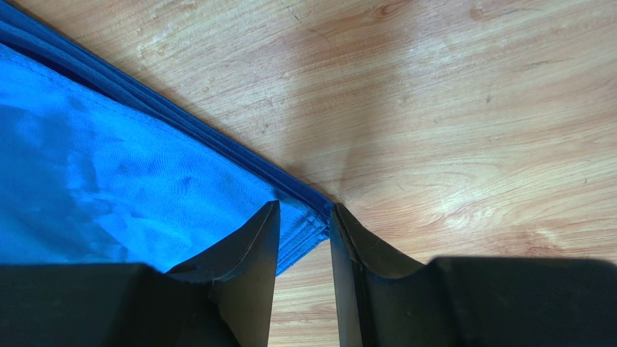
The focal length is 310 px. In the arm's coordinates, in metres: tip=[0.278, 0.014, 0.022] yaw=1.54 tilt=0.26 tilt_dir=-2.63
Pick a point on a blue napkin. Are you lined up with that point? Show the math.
Blue napkin: pixel (131, 186)
Going straight down, the gripper lands at: (305, 197)
Error right in the image: about -0.097 m
Error up in the image: about -0.004 m
Image right, in the arm's axes = (cos(yaw), sin(yaw)) = (cos(1.54), sin(1.54)) = (0.031, 1.000)
Image up, in the arm's axes = (-sin(yaw), cos(yaw)) = (-1.000, 0.031)
Move = error right * image right + error up * image up = -0.097 * (0.031, 1.000) + (-0.004) * (-1.000, 0.031) = (0.001, -0.097) m
Goal = tip + move = (0.278, 0.014) + (0.001, -0.097) = (0.279, -0.083) m
Length of the move = sqrt(0.001^2 + (-0.097)^2) = 0.097 m
Lined up (within 0.02 m)? 0.097 >= 0.02, so no
